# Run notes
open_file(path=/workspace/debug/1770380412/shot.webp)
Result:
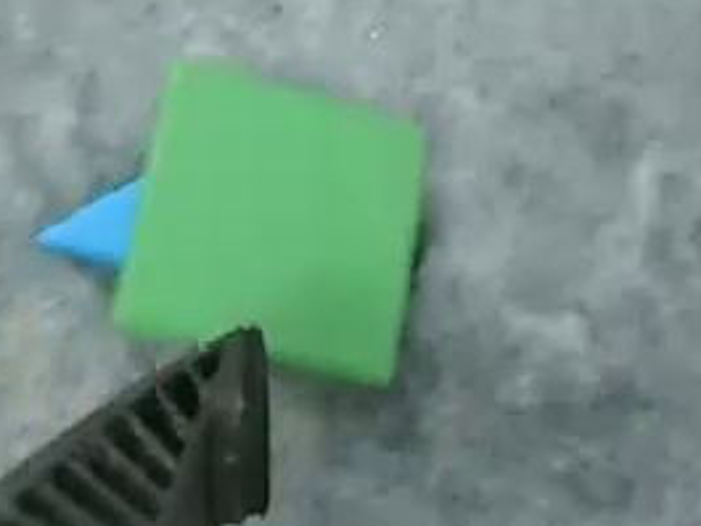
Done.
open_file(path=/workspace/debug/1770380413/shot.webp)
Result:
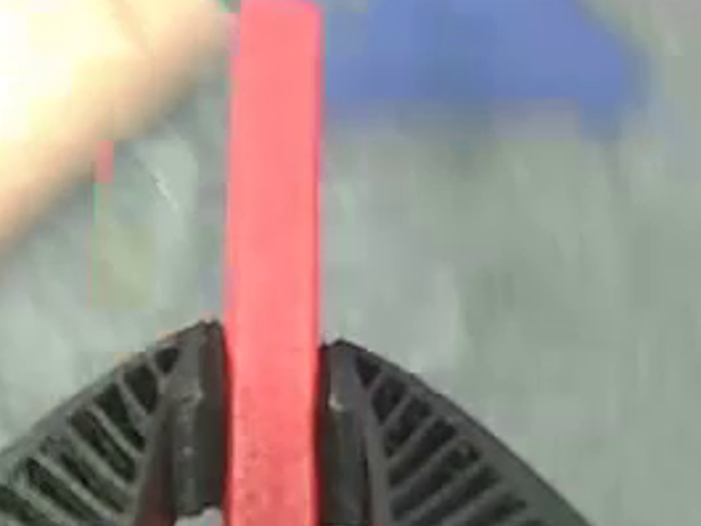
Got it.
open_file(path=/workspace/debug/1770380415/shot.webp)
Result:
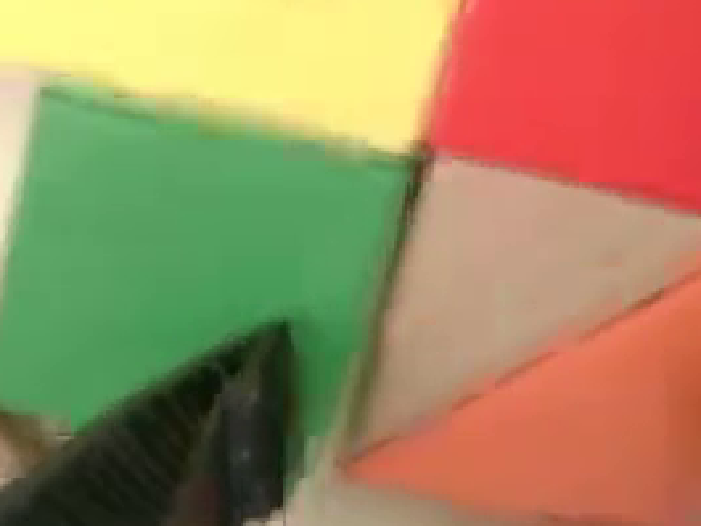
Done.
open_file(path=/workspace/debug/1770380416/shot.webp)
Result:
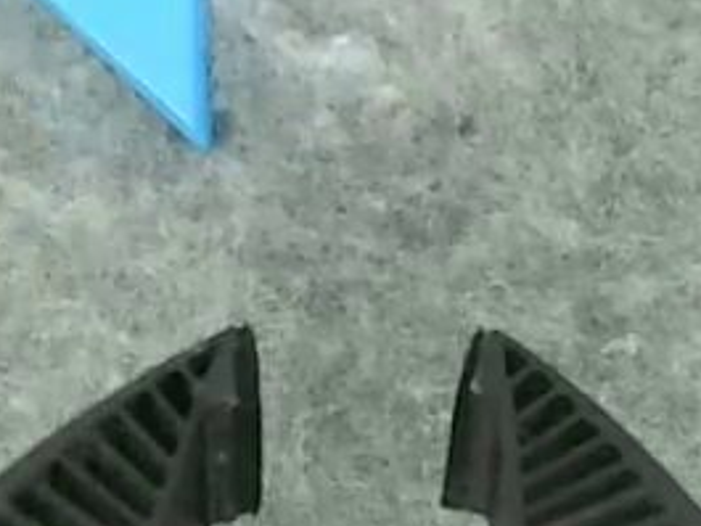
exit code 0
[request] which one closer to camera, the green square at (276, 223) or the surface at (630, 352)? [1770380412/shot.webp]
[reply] The green square at (276, 223)
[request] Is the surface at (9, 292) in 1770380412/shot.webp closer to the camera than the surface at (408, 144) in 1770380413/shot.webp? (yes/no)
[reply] Yes
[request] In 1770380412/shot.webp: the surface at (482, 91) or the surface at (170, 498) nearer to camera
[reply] The surface at (170, 498)
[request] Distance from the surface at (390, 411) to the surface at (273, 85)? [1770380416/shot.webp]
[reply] Around 2 in
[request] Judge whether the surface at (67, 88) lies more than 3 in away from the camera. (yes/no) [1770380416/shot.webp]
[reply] Yes
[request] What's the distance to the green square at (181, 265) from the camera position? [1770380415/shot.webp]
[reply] Around 5 in
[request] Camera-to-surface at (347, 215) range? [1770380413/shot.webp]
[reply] Around 8 in
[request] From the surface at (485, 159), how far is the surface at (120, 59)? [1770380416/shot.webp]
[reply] Around 2 in
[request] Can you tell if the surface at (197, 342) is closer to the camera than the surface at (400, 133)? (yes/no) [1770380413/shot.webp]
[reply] Yes
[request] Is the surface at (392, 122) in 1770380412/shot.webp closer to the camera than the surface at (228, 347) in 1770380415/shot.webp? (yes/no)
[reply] No
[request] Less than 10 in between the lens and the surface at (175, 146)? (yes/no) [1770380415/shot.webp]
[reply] Yes
